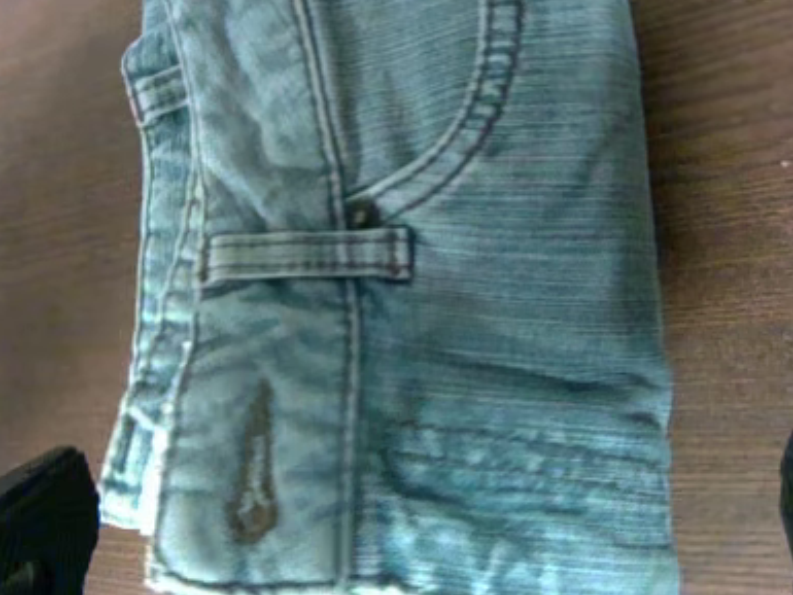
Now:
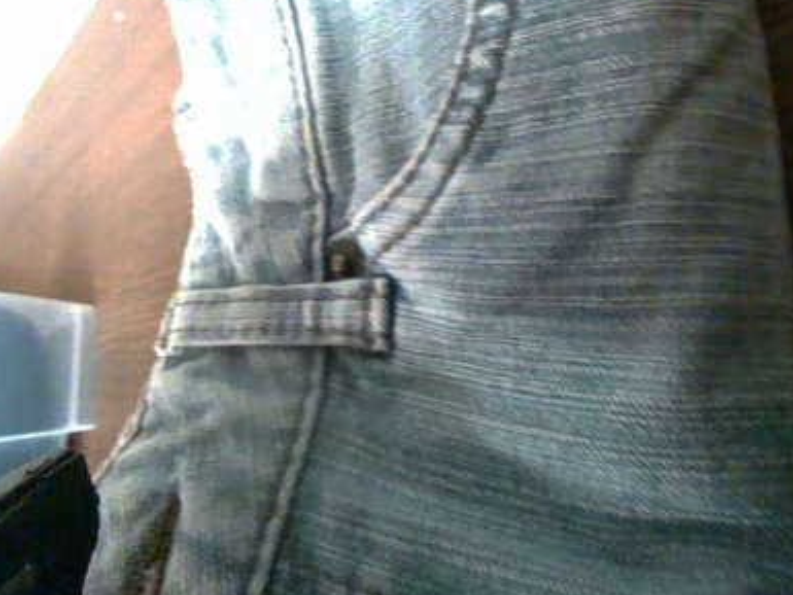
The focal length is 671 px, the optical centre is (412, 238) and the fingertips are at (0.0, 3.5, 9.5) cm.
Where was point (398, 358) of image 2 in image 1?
[418, 282]
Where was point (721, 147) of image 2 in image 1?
[633, 160]
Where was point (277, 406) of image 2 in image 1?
[329, 319]
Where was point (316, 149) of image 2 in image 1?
[330, 130]
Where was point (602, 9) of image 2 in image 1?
[574, 73]
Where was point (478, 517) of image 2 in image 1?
[492, 374]
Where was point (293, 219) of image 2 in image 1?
[312, 182]
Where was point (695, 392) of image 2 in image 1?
[620, 292]
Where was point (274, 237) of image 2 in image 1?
[299, 196]
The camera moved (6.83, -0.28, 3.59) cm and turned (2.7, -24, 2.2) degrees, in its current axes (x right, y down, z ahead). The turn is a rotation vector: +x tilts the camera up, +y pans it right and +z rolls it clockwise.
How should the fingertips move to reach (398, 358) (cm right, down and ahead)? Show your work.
Same point in image 1: (418, 282)
Lens distortion: small
Corrected for the turn = (418, 282) rotated by (-2.7, 24, -2.2) degrees = (721, 314)
Shift in x = 721 - 398 = 323 px
Pixels from centre = 721 - 412 = 309 px
Depth = (focal length · move right - pixels from centre · move ahead) / shift = (671 · 6.83 - 309 · 3.59) / 323 = (4582.93 - 1109.31) / 323 = 3473.62 / 323 = 10.8 cm
Right of the camera = (x - centre x) · depth / focal length = (398 - 412) · 10.8 / 671 = -0.2 cm
Down from the camera = (y - centre y) · depth / focal length = (358 - 238) · 10.8 / 671 = 1.9 cm
Offset = (right, down, depth) - fingertips = (-0.2, 1.9, 10.8) - (0.0, 3.5, 9.5) = (-0.2, -1.6, 1.3) cm
Is that point where the fingertips would close? no
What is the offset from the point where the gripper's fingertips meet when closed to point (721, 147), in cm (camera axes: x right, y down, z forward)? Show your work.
Same point in image 1: (633, 160)
Lens distortion: small
Corrected for the turn = (633, 160) rotated by (-2.7, 24, -2.2) degrees = (1014, 158)
Shift in x = 1014 - 721 = 293 px
Pixels from centre = 1014 - 412 = 602 px
Depth = (focal length · move right - pixels from centre · move ahead) / shift = (671 · 6.83 - 602 · 3.59) / 293 = (4582.93 - 2161.18) / 293 = 2421.75 / 293 = 8.3 cm
Right of the camera = (x - centre x) · depth / focal length = (721 - 412) · 8.3 / 671 = 3.8 cm
Down from the camera = (y - centre y) · depth / focal length = (147 - 238) · 8.3 / 671 = -1.1 cm
Offset = (right, down, depth) - fingertips = (3.8, -1.1, 8.3) - (0.0, 3.5, 9.5) = (3.8, -4.6, -1.2) cm
Is that point where the fingertips would close? no
